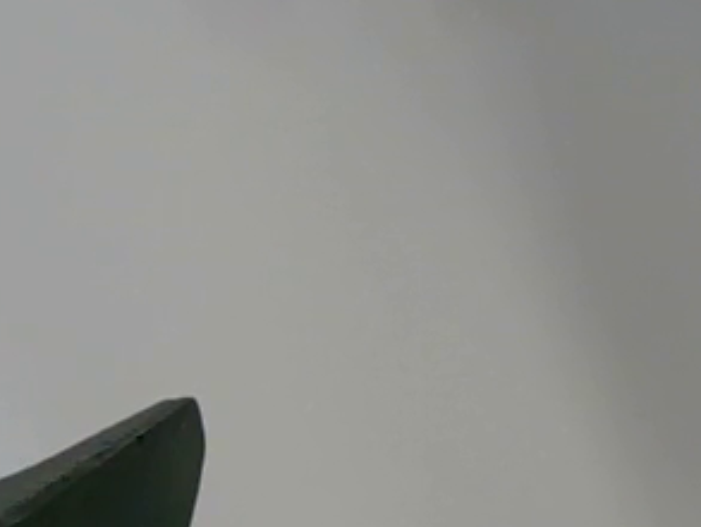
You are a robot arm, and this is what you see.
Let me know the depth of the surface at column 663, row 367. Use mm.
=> 265 millimetres.
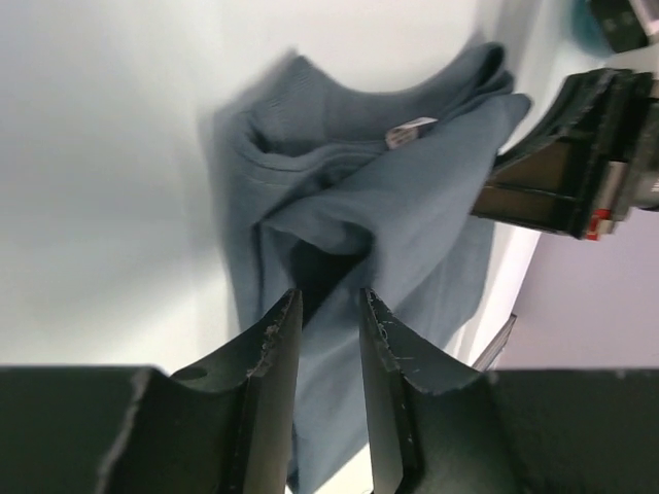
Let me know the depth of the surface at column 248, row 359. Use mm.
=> 83 millimetres.
